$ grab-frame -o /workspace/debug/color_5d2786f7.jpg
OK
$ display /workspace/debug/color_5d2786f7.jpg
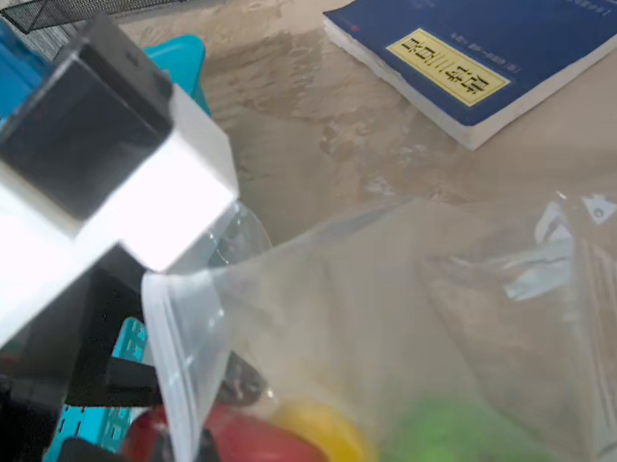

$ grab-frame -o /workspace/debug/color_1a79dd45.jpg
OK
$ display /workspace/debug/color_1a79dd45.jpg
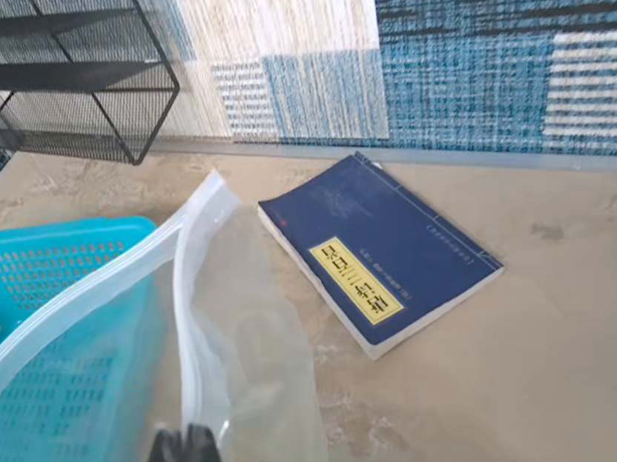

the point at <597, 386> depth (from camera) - 0.411 m.
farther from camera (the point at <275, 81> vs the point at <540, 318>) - The point at <275, 81>.
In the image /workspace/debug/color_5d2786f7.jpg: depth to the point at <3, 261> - 0.101 m.
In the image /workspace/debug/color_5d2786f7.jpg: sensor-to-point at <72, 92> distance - 0.084 m.
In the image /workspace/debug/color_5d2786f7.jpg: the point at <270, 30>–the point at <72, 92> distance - 0.471 m.
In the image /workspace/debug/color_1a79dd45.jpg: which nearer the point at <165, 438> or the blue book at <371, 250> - The point at <165, 438>.
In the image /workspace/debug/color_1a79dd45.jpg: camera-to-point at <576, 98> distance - 0.517 m.
